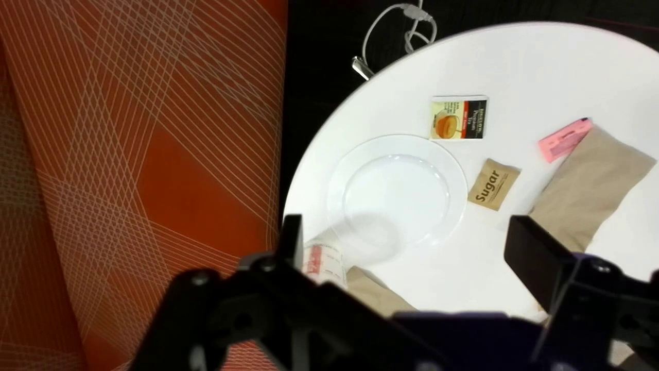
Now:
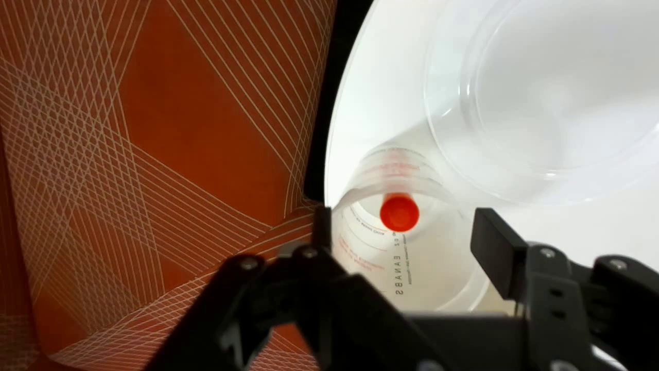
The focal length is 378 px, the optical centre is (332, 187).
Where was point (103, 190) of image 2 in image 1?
[131, 254]
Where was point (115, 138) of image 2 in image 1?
[136, 218]
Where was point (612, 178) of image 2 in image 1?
[429, 244]
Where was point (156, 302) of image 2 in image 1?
hidden
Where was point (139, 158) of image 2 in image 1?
[156, 229]
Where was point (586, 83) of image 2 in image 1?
[403, 205]
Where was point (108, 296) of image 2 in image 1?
[142, 328]
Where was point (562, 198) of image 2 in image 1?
[408, 255]
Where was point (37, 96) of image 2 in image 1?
[76, 197]
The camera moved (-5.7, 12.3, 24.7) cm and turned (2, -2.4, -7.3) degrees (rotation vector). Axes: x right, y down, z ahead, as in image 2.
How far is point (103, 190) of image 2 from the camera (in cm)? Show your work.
Match in image 1: (131, 254)
Lens distortion: small
Corrected for the turn = (131, 254) rotated by (-2, 2.4, 7.3) degrees = (142, 241)
Shift in y = 241 − 190 = 51 px
Pixels from centre = 241 − 187 = 54 px
Depth = (focal length × move down − pixels from centre × move ahead) ÷ shift = (378 × 12.3 − 54 × 24.7) ÷ 51 = (4649.4 − 1333.8) ÷ 51 = 3315.6 ÷ 51 = 65.0 cm
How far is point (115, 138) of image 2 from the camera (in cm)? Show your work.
Match in image 1: (136, 218)
Lens distortion: small
Corrected for the turn = (136, 218) rotated by (-2, 2.4, 7.3) degrees = (152, 207)
Shift in y = 207 − 138 = 69 px
Pixels from centre = 207 − 187 = 20 px
Depth = (focal length × move down − pixels from centre × move ahead) ÷ shift = (378 × 12.3 − 20 × 24.7) ÷ 69 = (4649.4 − 494) ÷ 69 = 4155.4 ÷ 69 = 60.2 cm
